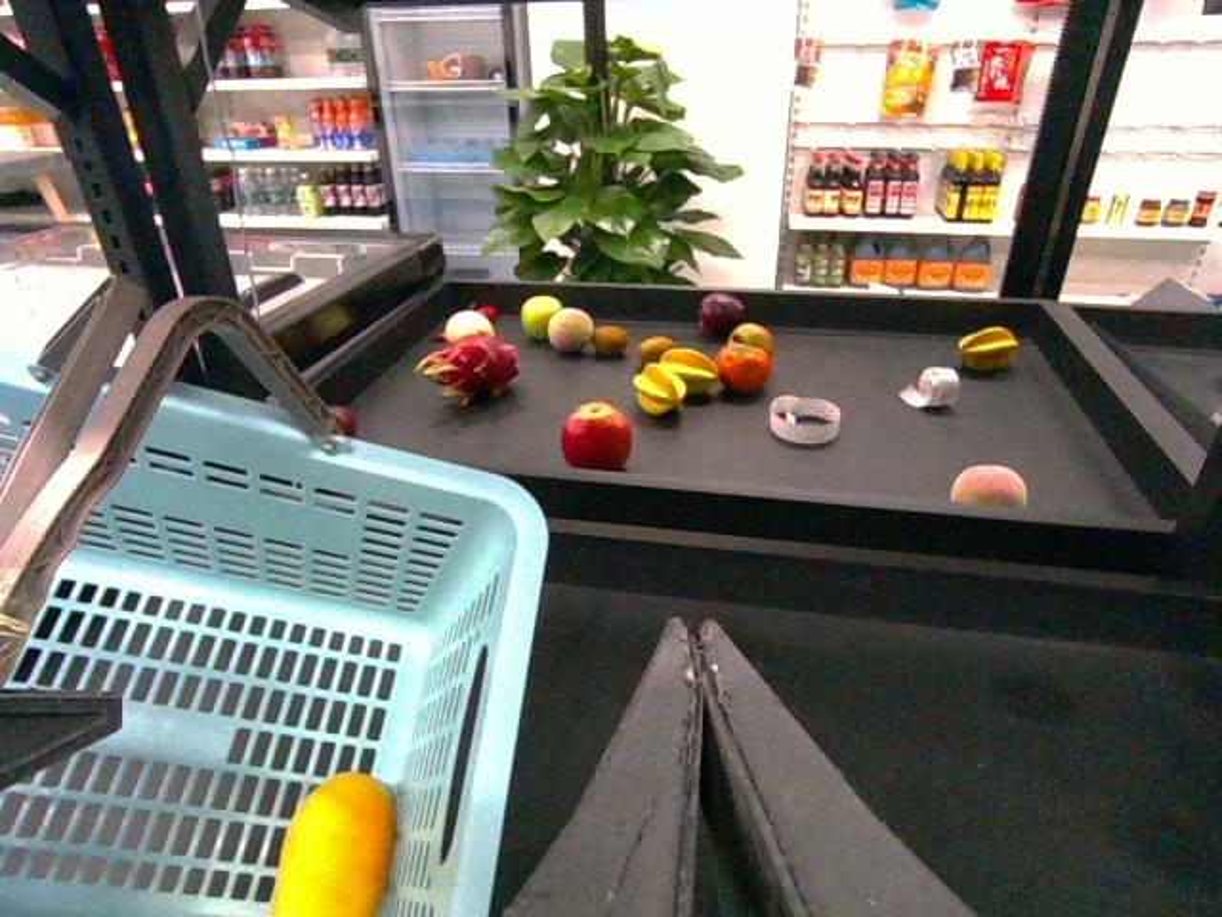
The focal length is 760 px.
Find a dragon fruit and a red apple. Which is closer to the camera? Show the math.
Dragon fruit: at (478, 367), depth: about 116.9 cm
Red apple: at (596, 438), depth: about 98.5 cm
Comparison: 98.5 < 116.9
Closer: red apple
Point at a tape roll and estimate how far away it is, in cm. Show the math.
Position in the image: (808, 421)
Opposite edges: (770, 417), (839, 425)
Span in the image = sqrt((839 - 770)^2 + (425 - 417)^2) = 69 px
True span: about 9.7 cm
Depth = focal length * true span / span in the image = 760 * 9.7 / 69 = 106.8 cm
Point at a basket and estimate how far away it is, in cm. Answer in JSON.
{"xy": [302, 612], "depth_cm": 54.4}
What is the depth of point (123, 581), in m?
0.521
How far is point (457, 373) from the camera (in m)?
1.160
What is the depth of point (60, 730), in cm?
24.8
